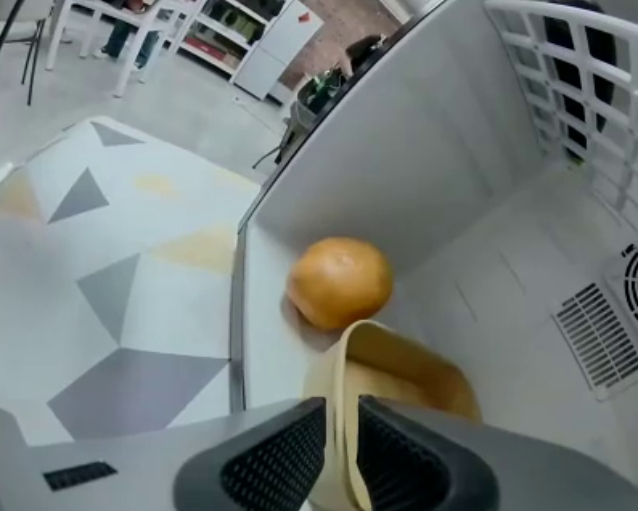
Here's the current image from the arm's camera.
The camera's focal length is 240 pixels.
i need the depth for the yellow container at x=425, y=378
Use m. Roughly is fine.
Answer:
Depth: 0.18 m.
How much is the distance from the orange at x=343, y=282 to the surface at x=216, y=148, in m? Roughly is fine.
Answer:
It comes to 2.25 m.
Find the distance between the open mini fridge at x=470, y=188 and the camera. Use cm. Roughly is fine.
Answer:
It's roughly 21 cm from the lens.
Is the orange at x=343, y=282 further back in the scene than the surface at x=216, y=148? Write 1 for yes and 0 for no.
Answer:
0
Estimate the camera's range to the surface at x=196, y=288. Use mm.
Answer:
I'd say 206 mm.
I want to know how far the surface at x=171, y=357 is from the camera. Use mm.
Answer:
The depth is 157 mm.
